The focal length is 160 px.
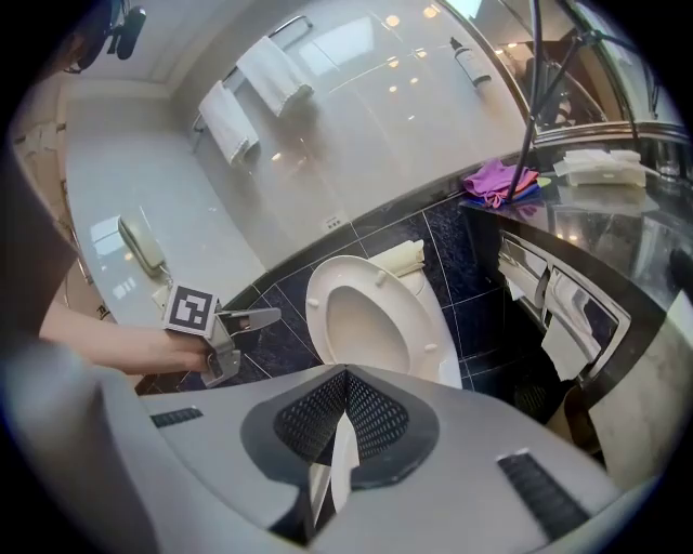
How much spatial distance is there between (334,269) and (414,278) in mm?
236

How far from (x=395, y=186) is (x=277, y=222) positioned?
446 millimetres

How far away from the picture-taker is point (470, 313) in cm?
61.0

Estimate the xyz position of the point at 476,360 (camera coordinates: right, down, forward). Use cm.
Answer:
(69.4, 42.3, 69.6)

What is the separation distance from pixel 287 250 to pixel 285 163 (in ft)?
1.08

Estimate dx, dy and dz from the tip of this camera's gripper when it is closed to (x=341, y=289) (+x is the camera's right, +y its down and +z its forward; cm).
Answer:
(-0.9, -3.4, 31.3)

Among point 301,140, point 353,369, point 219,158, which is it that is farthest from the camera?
point 219,158

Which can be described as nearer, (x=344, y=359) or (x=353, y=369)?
(x=353, y=369)

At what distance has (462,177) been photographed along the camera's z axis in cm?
38.5

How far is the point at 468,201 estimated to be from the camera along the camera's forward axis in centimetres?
39.8

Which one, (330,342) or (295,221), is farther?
(295,221)

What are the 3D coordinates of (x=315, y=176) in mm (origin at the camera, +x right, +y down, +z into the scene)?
(-106, -346, 478)

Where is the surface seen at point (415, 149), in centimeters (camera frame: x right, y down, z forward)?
(19.6, -38.7, 38.1)

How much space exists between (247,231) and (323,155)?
44.8cm

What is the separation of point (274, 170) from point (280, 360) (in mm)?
746

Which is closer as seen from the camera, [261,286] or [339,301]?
[339,301]

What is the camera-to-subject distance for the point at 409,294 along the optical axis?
0.38m

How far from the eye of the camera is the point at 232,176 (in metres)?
0.52

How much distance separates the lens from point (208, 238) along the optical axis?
0.51 meters

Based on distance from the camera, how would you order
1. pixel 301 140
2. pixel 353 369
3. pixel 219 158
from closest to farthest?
pixel 353 369 → pixel 301 140 → pixel 219 158

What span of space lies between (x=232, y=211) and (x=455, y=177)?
33.72 inches

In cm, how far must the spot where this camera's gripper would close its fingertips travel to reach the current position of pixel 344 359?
46.1

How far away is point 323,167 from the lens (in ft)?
1.50

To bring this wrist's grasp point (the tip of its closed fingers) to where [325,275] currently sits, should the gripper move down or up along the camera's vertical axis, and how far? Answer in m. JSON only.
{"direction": "up", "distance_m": 0.072}

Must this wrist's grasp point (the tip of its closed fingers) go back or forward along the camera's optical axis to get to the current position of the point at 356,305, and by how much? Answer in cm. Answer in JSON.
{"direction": "forward", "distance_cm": 33.8}

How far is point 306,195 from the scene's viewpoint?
1.691 feet

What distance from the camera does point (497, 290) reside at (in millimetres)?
529
